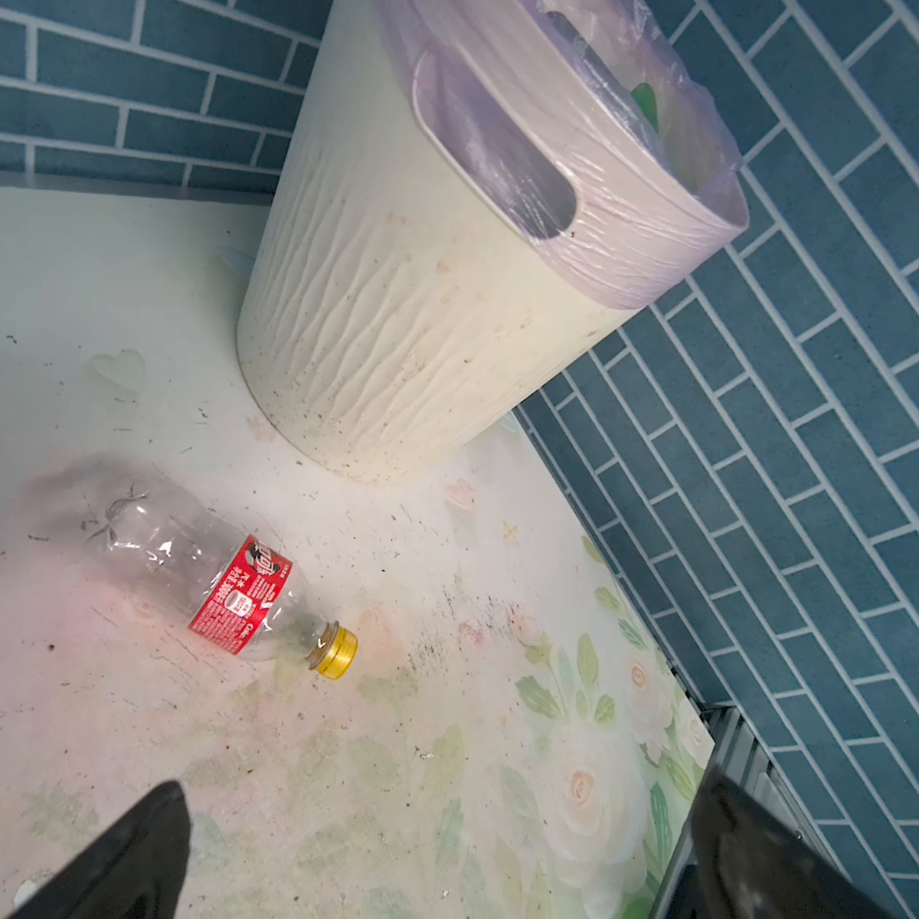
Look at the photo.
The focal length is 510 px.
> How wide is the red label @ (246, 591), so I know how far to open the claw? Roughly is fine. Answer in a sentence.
Side to side, the width of the red label @ (246, 591) is about 0.03m.
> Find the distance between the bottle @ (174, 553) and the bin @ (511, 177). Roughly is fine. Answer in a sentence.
A straight line from the bottle @ (174, 553) to the bin @ (511, 177) would be 0.28m long.
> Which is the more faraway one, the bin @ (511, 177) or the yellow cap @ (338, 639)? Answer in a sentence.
Measured from the camera, the farther of the bin @ (511, 177) and the yellow cap @ (338, 639) is the yellow cap.
